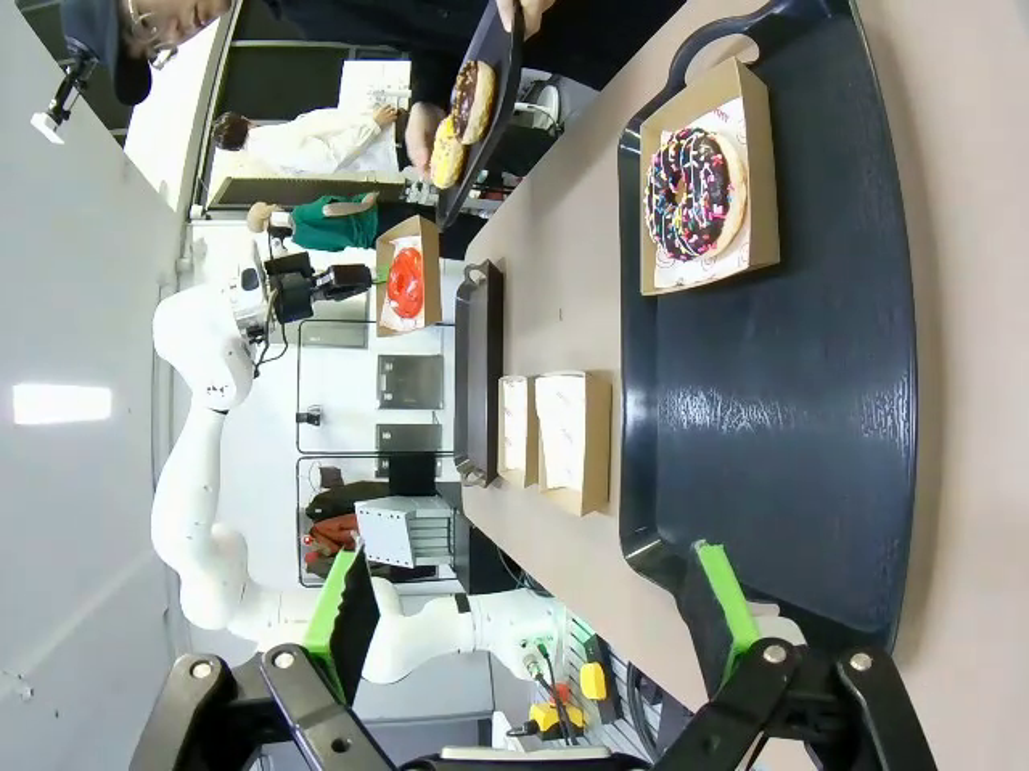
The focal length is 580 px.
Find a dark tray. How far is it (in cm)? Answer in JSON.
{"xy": [470, 448], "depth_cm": 115.3}
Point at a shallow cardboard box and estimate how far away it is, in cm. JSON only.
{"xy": [576, 501], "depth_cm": 61.2}
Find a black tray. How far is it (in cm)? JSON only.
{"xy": [769, 378], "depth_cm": 34.2}
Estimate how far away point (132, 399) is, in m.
3.090
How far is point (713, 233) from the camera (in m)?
0.345
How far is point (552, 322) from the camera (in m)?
0.738
